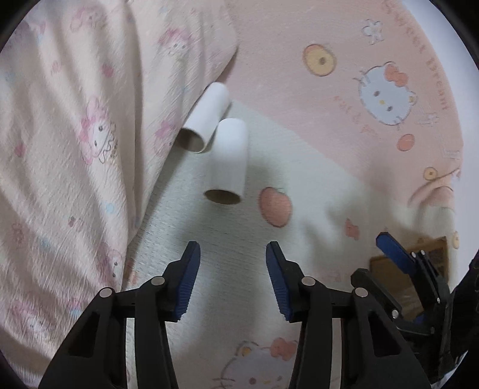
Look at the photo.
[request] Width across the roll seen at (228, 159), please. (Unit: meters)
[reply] Roughly 0.042 meters
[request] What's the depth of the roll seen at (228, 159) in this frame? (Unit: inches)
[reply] Roughly 7.6 inches
